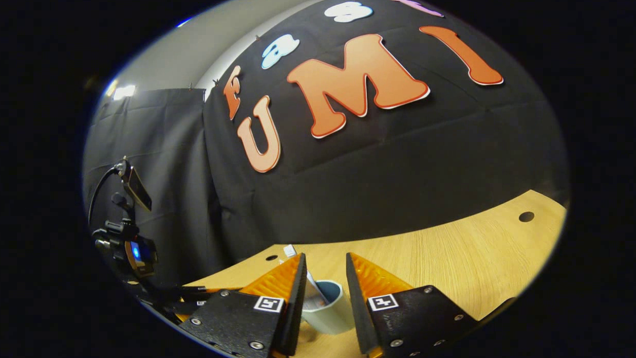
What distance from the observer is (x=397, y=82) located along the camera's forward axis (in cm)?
30.5

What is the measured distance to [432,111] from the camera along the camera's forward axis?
287 mm

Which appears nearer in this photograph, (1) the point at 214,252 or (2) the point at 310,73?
(2) the point at 310,73

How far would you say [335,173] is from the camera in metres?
0.48

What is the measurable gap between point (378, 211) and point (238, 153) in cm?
69.3

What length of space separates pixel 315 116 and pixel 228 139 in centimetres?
56.8

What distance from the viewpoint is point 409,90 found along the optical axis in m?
0.30

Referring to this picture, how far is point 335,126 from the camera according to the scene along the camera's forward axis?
1.439ft

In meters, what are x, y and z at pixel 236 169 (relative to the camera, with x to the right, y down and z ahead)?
(-0.423, -0.059, 0.783)

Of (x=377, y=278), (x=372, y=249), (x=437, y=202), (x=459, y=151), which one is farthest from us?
(x=372, y=249)

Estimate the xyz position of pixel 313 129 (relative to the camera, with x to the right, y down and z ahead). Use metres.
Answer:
(-0.015, -0.169, 0.481)

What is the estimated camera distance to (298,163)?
547mm

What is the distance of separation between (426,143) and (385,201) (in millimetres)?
206

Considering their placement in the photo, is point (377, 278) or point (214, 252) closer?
point (377, 278)

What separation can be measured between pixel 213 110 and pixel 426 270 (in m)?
1.26

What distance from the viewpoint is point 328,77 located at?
39.8cm

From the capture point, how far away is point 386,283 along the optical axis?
3.00 inches
